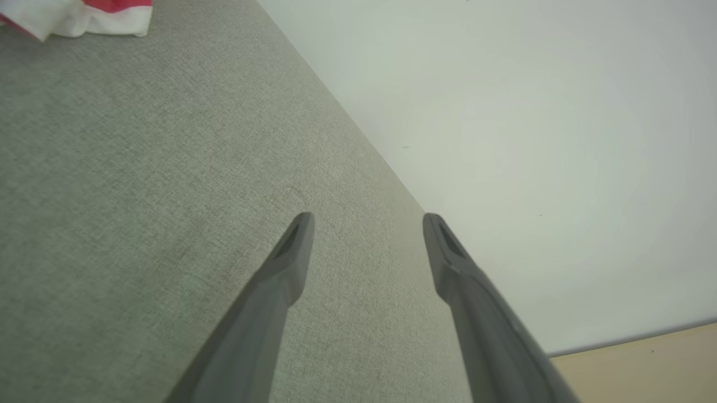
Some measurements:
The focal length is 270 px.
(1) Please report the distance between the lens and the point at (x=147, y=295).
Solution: roughly 127 millimetres
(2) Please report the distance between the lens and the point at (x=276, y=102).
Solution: roughly 263 millimetres
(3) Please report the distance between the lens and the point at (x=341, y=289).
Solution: roughly 228 millimetres
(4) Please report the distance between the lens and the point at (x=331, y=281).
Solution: roughly 223 millimetres
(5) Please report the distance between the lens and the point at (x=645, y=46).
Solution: roughly 480 millimetres
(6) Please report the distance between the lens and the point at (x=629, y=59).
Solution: roughly 501 millimetres
